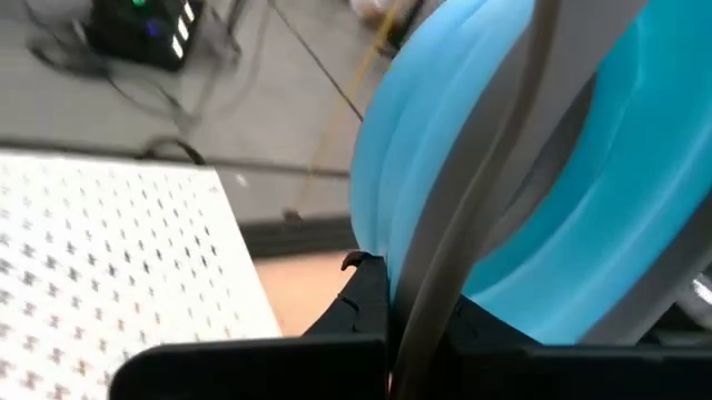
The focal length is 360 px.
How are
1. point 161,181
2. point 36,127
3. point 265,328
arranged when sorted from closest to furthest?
point 265,328 < point 161,181 < point 36,127

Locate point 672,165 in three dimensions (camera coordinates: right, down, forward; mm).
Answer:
(137, -17, 155)

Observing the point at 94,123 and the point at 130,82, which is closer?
the point at 94,123

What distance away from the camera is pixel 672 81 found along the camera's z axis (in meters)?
0.14

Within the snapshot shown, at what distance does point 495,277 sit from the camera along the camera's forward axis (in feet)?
0.61

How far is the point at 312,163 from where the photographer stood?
7.681ft

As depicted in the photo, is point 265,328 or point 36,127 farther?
point 36,127

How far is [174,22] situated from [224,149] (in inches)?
31.49

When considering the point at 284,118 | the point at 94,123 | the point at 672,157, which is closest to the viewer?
the point at 672,157

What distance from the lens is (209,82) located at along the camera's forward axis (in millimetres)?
2376

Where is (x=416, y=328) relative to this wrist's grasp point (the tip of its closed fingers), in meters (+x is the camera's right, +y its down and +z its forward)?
(0.001, 0.006, -0.038)

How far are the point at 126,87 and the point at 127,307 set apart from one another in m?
2.13

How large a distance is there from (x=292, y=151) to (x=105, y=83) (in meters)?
1.03

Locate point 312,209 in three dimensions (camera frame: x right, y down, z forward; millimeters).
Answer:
(-258, 32, 1994)

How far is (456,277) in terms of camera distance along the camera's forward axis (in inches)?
2.81

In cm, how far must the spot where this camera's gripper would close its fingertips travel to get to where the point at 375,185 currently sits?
2.9

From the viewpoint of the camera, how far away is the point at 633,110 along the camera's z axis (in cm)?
15.3

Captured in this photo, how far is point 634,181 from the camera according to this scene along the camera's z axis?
16.3 centimetres

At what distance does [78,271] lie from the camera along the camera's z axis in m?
0.17

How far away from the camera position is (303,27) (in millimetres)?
4470

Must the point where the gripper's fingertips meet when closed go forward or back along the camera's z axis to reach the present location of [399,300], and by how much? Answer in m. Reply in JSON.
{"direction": "back", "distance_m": 0.028}

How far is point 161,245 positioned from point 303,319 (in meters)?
0.22

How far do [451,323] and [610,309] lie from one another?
0.16 m

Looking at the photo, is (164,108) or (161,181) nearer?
(161,181)

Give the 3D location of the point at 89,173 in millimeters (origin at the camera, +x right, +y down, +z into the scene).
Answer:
(-164, -18, 217)

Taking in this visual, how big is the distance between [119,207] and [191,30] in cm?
230.6

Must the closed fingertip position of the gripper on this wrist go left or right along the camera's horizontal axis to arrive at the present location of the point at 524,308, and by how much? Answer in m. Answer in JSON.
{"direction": "right", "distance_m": 0.074}
